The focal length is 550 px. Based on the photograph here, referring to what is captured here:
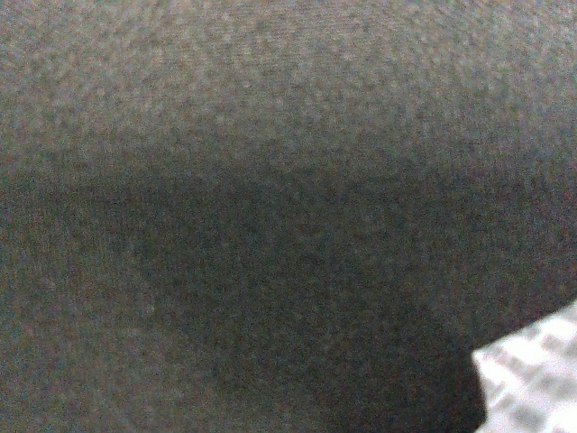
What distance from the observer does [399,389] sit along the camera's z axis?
6.3 cm

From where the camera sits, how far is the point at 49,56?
0.063 metres

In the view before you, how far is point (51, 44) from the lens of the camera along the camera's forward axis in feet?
0.206

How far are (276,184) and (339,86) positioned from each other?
1.3 centimetres

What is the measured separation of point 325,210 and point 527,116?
0.082ft

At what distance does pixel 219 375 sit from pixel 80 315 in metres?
0.017

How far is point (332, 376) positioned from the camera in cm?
6.3

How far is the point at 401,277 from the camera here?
63 millimetres

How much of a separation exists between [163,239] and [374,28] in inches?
1.33

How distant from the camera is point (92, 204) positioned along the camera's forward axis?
0.063 meters

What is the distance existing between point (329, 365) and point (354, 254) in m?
0.013

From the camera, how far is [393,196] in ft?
0.205

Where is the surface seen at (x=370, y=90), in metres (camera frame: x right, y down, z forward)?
(0.009, -0.014, 0.062)

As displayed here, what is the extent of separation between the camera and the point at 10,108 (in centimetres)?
6.3

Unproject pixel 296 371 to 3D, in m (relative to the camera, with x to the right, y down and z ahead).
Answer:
(0.001, 0.018, 0.063)

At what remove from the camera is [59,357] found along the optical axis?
6.3 cm

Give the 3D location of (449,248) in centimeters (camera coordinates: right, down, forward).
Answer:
(1.8, 0.4, 6.3)

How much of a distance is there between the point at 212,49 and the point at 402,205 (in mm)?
28
